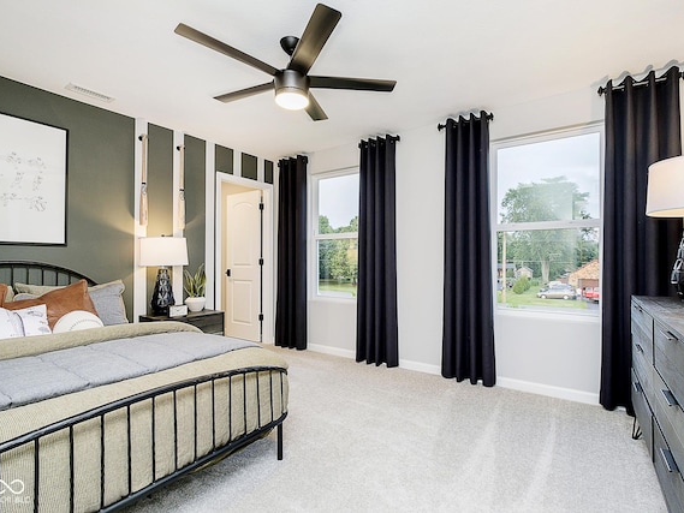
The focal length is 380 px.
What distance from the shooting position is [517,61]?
256cm

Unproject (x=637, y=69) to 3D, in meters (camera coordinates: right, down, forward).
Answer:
(2.14, -1.35, 2.61)

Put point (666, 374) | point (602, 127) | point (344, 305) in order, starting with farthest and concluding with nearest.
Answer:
point (344, 305) → point (602, 127) → point (666, 374)

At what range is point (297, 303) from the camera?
4.79m

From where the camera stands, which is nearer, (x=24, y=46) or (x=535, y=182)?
(x=24, y=46)

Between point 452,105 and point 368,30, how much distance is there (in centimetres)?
136

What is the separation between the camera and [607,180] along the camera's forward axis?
274 centimetres

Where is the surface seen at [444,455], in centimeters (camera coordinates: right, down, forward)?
(59, 116, 215)

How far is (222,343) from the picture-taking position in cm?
218

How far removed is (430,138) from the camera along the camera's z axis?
3774mm

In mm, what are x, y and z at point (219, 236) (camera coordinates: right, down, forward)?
(-1441, -240, 4507)

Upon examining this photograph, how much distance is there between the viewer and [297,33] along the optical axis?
2287 mm

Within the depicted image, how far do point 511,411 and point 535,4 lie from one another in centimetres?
265

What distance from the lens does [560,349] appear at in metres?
3.05

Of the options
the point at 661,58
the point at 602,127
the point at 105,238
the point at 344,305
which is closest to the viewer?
the point at 661,58

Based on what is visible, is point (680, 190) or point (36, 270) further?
point (36, 270)

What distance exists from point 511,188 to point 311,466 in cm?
282

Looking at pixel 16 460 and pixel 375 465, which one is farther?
pixel 375 465

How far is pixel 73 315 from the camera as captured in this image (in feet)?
8.18

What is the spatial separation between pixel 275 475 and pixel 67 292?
6.31 feet

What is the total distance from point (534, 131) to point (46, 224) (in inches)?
163

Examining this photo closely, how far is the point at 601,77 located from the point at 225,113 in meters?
3.17

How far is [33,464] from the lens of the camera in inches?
48.8
